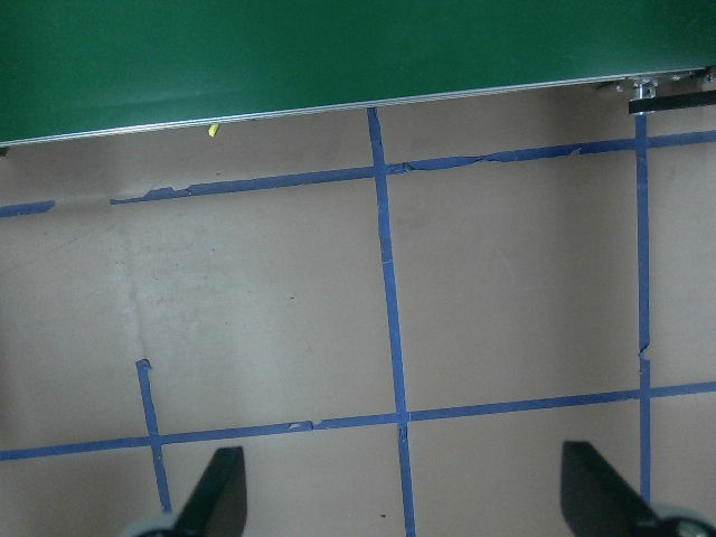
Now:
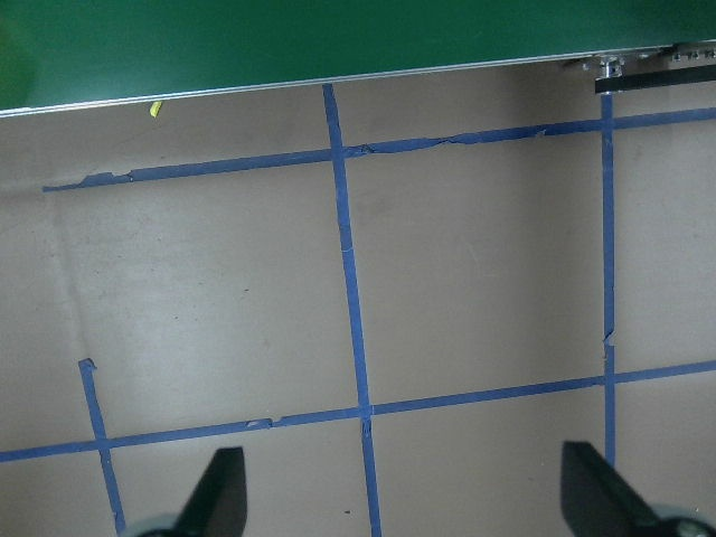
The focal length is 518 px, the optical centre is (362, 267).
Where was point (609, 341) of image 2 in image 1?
[644, 355]
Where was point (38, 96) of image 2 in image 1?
[114, 118]
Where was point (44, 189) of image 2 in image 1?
[111, 202]
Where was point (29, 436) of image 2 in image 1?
[89, 431]
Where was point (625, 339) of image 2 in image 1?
[661, 354]
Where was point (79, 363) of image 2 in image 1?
[137, 363]
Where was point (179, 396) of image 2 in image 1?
[227, 397]
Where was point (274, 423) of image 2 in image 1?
[315, 426]
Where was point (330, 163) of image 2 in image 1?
[373, 180]
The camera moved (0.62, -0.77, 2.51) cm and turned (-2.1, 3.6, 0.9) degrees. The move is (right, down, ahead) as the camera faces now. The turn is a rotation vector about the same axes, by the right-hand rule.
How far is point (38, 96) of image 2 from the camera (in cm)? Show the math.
Match in image 1: (114, 118)
Lens distortion: small
Corrected for the turn = (114, 118) rotated by (2.1, -3.6, -0.9) degrees = (67, 96)
Shift in x = 67 − 38 = 29 px
Pixels from centre = 67 − 362 = -295 px
Depth = (focal length × move right − pixels from centre × move ahead) ÷ shift = (518 × 0.62 − (-295) × 2.51) ÷ 29 = (321.16 − (-740.45)) ÷ 29 = 1061.61 ÷ 29 = 36.6 cm
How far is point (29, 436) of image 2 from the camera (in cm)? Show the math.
Match in image 1: (89, 431)
Lens distortion: small
Corrected for the turn = (89, 431) rotated by (2.1, -3.6, -0.9) degrees = (52, 420)
Shift in x = 52 − 29 = 23 px
Pixels from centre = 52 − 362 = -310 px
Depth = (focal length × move right − pixels from centre × move ahead) ÷ shift = (518 × 0.62 − (-310) × 2.51) ÷ 23 = (321.16 − (-778.1)) ÷ 23 = 1099.26 ÷ 23 = 47.8 cm
